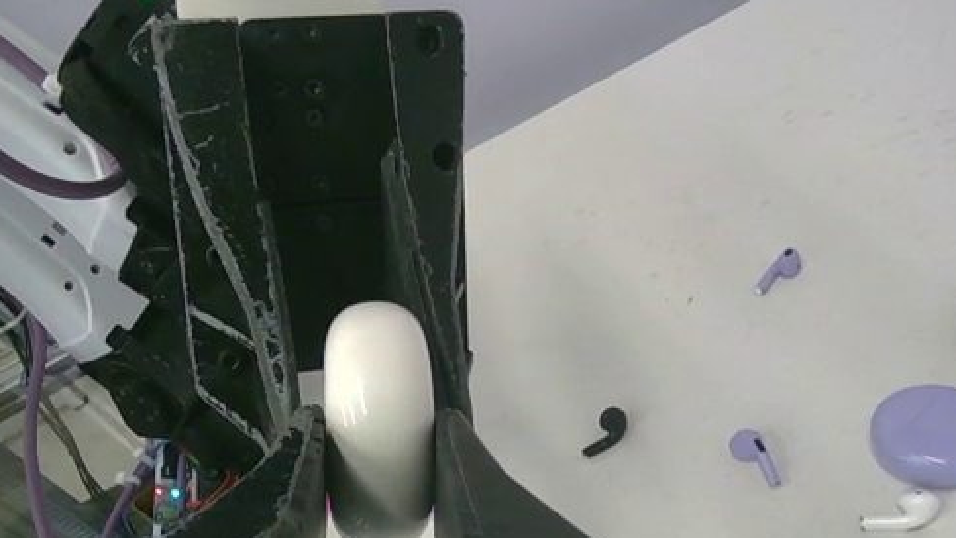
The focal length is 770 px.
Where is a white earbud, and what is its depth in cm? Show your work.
Location: (919, 505)
Edges: (876, 531), (938, 496)
Apparent size = sqrt((938 - 876)**2 + (531 - 496)**2) = 71 px
Actual size ~ 2.9 cm
Distance from the camera = focal length * actual size / apparent size = 770 * 2.9 / 71 = 31.5 cm
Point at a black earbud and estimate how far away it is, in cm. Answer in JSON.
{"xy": [613, 423], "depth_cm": 42.2}
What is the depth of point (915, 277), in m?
0.408
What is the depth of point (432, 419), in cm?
13.9
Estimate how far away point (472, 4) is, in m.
0.705
